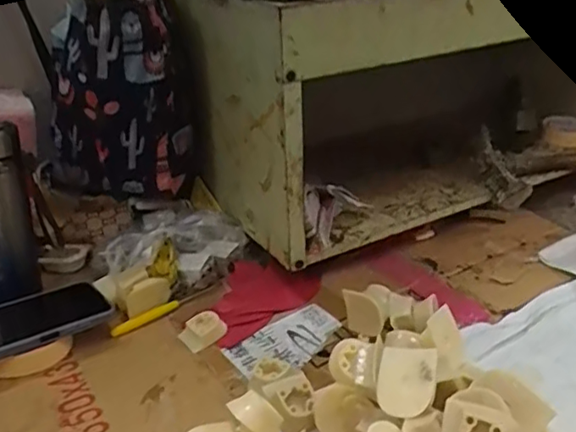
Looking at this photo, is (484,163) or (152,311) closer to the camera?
(152,311)

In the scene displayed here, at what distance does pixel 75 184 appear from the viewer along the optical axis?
72.6 centimetres

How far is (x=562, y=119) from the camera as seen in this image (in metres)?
0.940

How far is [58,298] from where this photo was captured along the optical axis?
63.2cm

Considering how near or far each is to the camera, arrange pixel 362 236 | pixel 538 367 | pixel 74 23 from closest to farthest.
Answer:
pixel 538 367 → pixel 74 23 → pixel 362 236

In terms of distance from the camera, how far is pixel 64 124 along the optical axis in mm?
662

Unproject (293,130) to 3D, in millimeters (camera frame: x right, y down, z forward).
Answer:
(5, -84, 578)

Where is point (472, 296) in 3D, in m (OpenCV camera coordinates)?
(0.203, 0.088, 0.658)

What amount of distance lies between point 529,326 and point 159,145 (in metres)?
0.453

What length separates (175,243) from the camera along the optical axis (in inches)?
26.84

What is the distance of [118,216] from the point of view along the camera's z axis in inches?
29.35

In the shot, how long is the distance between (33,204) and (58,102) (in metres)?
0.122

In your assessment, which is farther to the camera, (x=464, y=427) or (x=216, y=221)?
(x=216, y=221)

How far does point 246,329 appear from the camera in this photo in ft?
2.038

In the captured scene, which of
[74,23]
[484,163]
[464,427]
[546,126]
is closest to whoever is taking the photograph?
[464,427]

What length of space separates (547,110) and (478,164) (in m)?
0.244

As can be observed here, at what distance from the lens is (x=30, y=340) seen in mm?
551

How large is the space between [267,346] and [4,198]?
0.337 m

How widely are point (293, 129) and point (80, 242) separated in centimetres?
35.4

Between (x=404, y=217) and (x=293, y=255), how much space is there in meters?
0.161

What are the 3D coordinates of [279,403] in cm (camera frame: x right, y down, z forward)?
(-0.7, 15.4, 49.2)

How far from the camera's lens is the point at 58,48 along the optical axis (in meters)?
0.632

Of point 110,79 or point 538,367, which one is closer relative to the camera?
point 538,367
